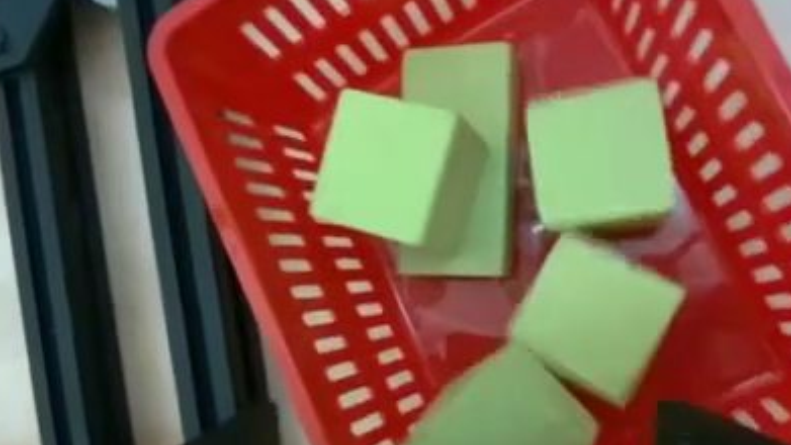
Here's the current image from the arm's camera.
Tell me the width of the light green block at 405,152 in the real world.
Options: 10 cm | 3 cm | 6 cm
3 cm
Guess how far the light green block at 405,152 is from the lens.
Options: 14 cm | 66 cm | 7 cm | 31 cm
14 cm
